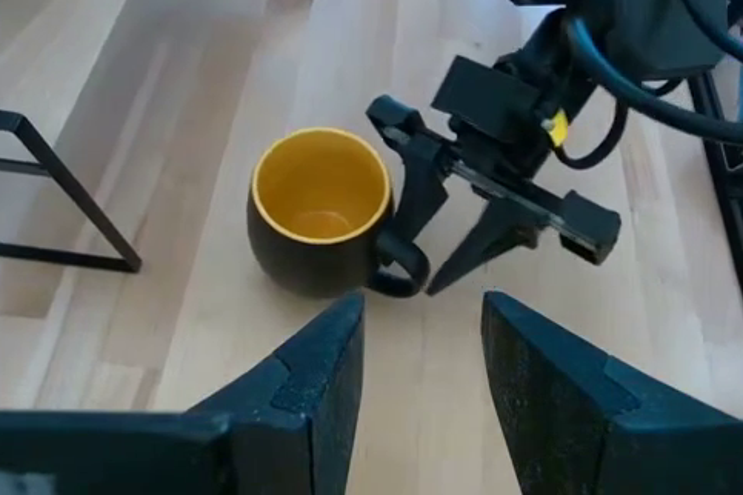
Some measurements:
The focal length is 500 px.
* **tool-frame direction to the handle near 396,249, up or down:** down
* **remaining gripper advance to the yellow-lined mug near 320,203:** 25.9cm
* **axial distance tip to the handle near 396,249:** 20.0cm
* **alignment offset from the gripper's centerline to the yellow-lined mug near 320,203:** 5.2cm to the left, 5.8cm down
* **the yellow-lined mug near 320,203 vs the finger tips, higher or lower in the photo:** higher
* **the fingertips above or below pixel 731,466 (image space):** above
